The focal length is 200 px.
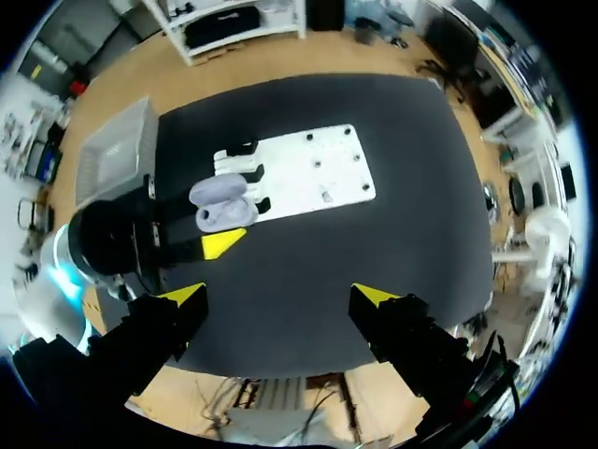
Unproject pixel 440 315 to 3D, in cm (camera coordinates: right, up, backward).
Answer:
(35.3, -22.3, -31.0)

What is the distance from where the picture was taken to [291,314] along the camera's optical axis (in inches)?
13.29

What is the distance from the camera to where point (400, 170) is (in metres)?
0.36

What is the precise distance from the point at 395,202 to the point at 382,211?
3.7 cm

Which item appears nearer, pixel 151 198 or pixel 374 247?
pixel 151 198

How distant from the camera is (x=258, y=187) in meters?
0.36

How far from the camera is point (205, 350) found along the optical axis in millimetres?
336

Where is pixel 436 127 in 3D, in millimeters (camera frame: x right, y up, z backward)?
(390, 236, -363)

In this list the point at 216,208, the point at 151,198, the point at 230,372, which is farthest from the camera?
the point at 230,372

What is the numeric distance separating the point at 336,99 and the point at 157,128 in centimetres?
46.8

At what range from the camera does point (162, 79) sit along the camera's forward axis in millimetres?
1360

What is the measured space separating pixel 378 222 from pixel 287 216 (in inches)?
6.86

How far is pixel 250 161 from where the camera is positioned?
37.0 cm

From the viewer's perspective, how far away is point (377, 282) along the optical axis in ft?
1.10

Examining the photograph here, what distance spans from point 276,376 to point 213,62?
2174mm

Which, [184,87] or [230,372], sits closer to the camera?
[230,372]

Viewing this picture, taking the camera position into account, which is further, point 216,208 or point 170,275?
point 170,275

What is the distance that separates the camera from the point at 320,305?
0.34 metres

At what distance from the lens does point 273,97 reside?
0.39 metres

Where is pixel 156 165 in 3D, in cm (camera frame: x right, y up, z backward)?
(-32.0, 13.1, -39.8)

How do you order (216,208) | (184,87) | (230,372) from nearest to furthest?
(216,208), (230,372), (184,87)

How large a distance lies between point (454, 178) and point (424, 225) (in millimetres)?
167

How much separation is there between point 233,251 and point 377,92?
1.638 ft
